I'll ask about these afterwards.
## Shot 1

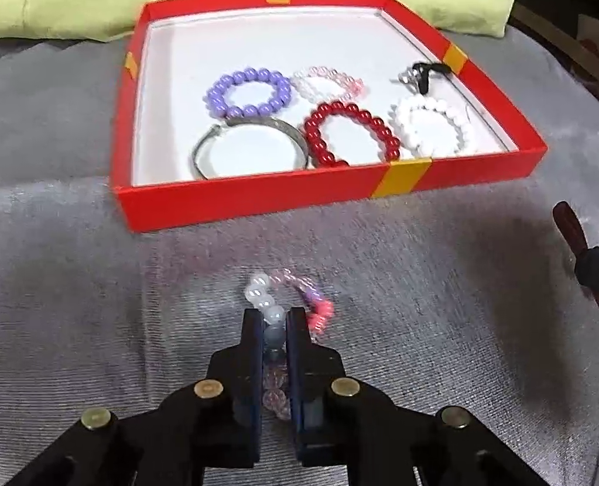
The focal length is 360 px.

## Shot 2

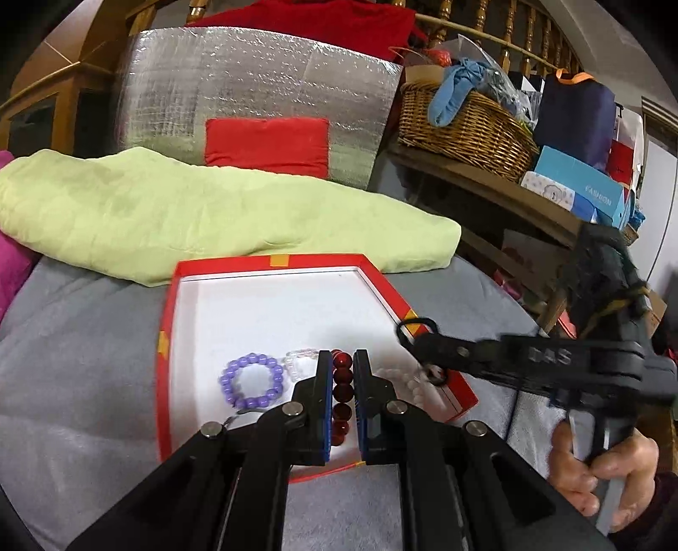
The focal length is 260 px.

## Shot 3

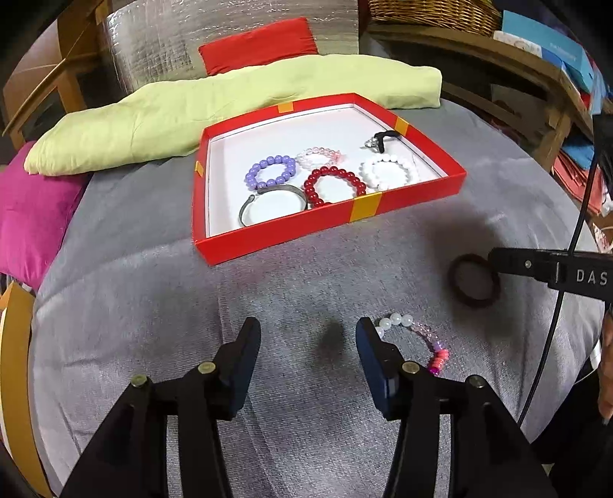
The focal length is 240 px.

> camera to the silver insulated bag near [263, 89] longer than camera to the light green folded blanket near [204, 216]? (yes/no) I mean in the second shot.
yes
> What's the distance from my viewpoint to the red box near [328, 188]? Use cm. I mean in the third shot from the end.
17.1 cm
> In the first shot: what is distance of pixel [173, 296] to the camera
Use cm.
14.5 cm
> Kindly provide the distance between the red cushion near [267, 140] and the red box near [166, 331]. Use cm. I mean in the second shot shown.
71.2 cm
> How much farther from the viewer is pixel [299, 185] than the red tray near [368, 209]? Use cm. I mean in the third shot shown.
3.7 cm
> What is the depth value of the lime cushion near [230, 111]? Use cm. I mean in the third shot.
31.3 cm
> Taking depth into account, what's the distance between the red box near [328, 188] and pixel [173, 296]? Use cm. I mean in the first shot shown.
8.7 cm
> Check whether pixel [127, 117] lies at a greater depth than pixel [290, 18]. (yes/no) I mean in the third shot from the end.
no
